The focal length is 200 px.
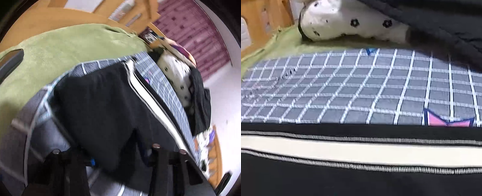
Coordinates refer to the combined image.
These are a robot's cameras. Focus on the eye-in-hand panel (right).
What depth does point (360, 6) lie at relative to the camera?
55.3 centimetres

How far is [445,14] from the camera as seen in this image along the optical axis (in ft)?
1.356

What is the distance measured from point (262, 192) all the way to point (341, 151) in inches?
4.68

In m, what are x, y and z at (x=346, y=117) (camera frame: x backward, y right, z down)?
(-0.327, -0.024, 0.030)

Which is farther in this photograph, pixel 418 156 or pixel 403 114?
pixel 403 114

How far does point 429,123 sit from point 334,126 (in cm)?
13.9

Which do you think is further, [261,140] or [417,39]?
[417,39]

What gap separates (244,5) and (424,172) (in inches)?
40.71

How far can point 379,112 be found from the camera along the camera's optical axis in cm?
32.2

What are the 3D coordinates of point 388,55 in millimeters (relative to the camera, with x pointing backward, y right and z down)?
(-472, 60, -101)

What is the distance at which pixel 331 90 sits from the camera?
1.334 ft

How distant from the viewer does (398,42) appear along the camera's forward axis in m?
0.566

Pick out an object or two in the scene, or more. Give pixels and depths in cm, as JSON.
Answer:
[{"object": "grey checked sheet", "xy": [387, 89], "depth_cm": 37.5}, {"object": "black garment", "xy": [445, 0], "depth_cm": 40.5}]

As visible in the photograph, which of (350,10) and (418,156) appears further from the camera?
(350,10)

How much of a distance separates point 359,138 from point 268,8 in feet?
3.531

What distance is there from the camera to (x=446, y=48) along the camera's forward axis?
1.567 feet

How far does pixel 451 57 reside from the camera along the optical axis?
1.461ft

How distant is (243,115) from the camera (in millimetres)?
407
